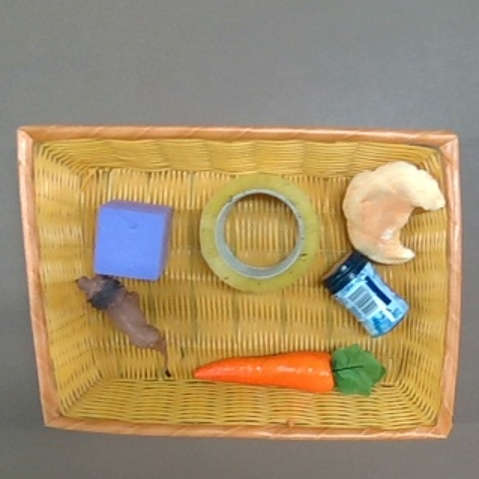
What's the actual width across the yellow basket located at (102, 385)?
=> Maybe 39.5 cm.
